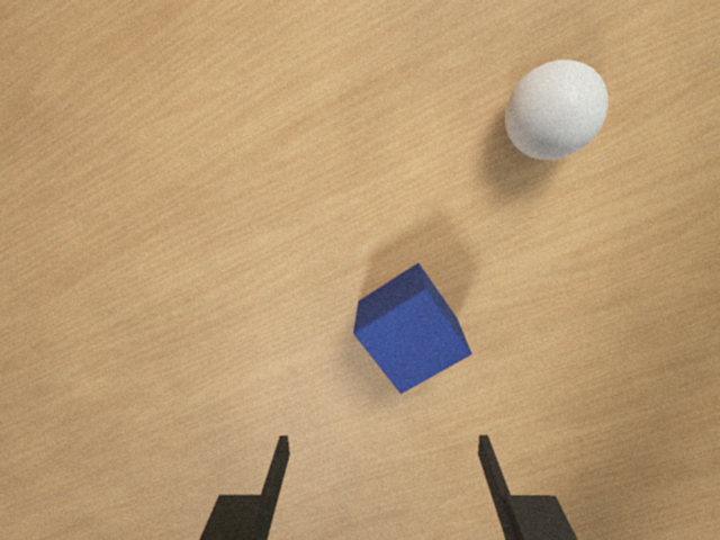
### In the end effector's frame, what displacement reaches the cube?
right by 15 mm, up by 13 mm, forward by 64 mm

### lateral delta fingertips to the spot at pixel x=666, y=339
right by 174 mm

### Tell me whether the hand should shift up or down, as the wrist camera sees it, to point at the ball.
up

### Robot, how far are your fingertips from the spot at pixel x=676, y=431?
236 mm

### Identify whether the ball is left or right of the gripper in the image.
right

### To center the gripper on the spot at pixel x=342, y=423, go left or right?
left

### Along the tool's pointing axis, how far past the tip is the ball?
65 mm

